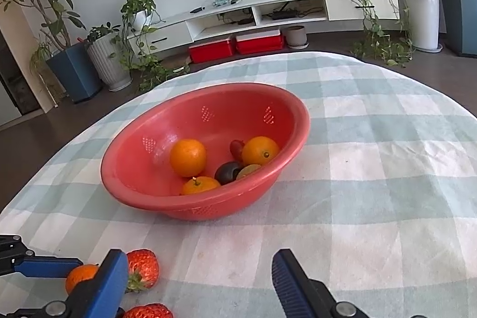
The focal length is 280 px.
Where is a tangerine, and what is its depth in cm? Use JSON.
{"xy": [188, 156], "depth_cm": 27.3}
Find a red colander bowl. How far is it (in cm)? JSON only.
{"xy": [216, 115], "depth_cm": 32.7}
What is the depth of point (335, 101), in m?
0.322
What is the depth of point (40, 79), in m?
2.645
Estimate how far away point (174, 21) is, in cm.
184.6
